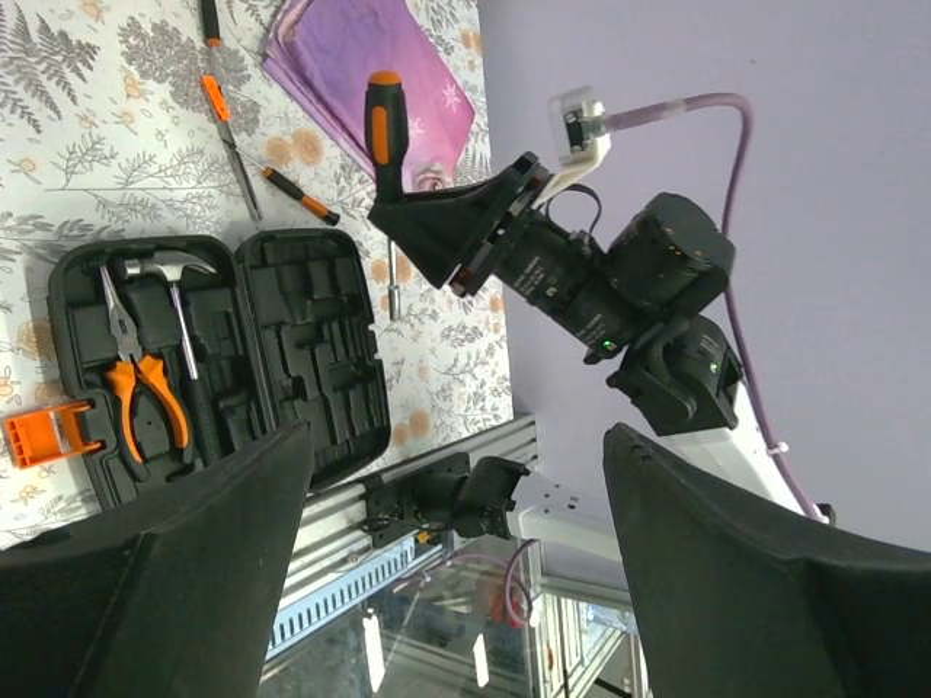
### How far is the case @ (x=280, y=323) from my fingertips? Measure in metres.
~0.433 metres

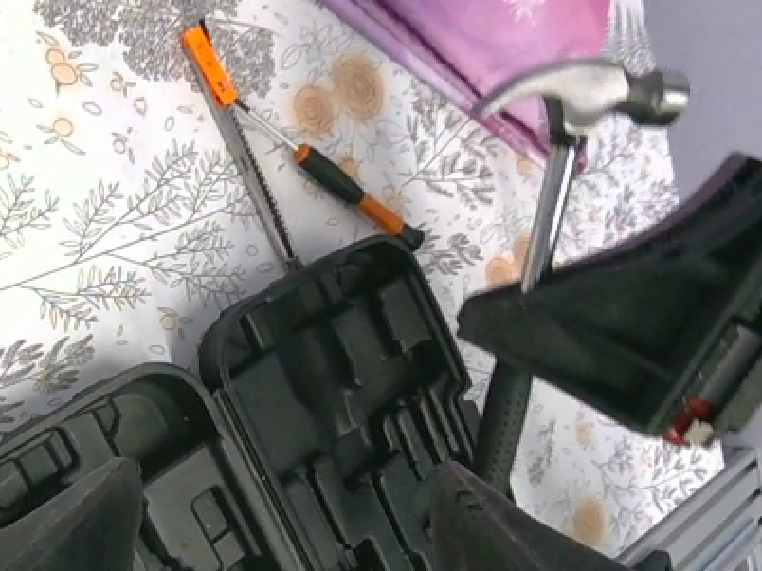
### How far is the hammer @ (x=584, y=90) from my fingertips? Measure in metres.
~0.185 metres

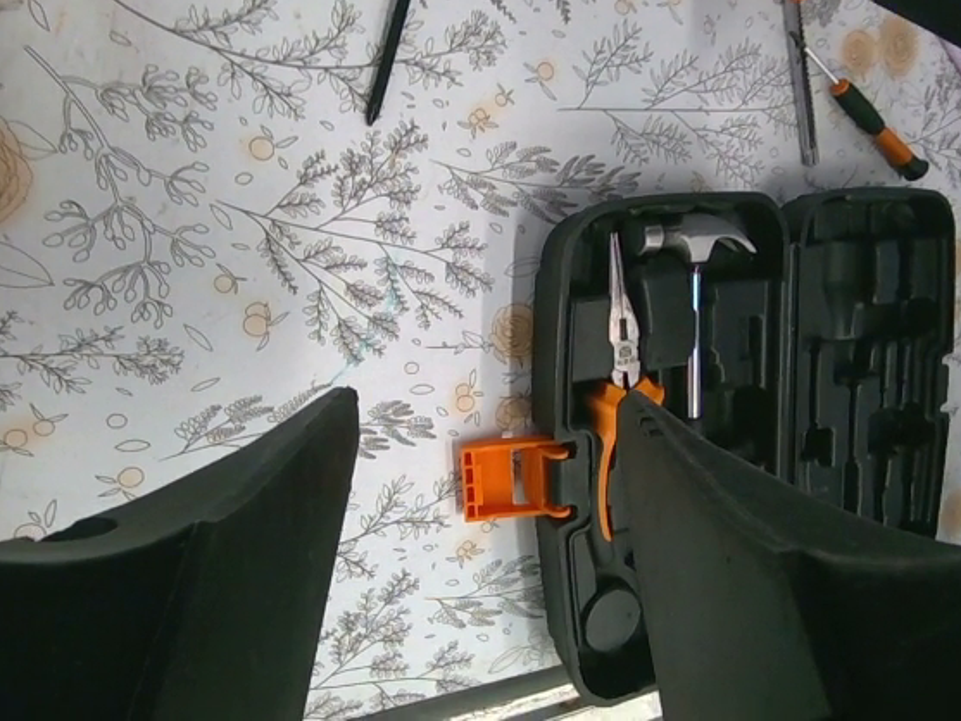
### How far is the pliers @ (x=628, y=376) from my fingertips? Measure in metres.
~0.190 metres

